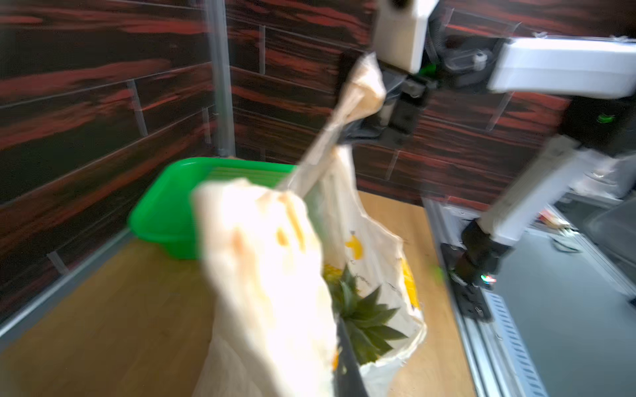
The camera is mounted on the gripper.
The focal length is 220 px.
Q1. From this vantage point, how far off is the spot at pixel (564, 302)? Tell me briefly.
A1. I'd say 0.550m.

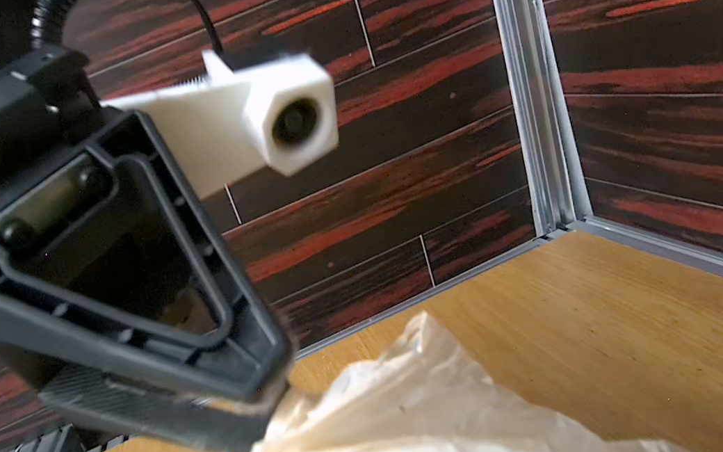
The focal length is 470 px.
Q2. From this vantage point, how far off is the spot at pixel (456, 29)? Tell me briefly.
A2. I'd say 0.639m.

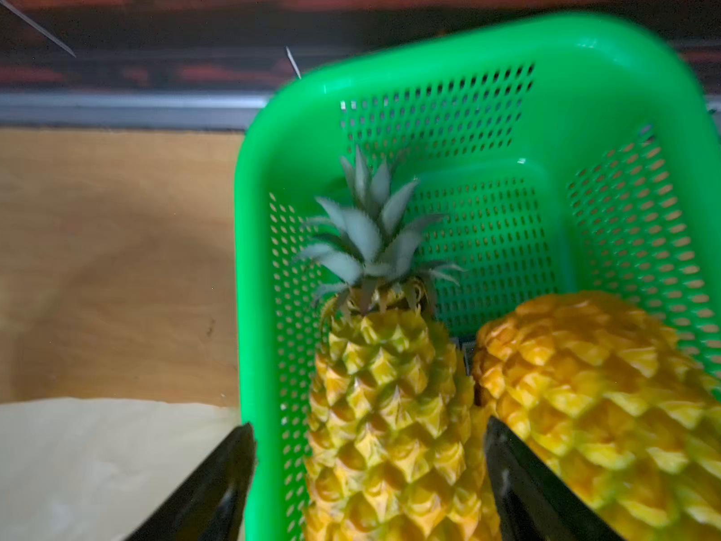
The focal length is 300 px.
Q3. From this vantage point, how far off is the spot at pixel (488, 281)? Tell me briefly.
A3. I'd say 0.242m.

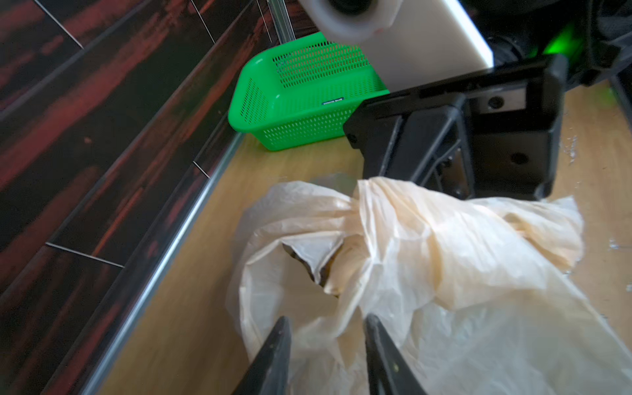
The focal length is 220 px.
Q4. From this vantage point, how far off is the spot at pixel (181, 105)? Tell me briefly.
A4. I'd say 0.435m.

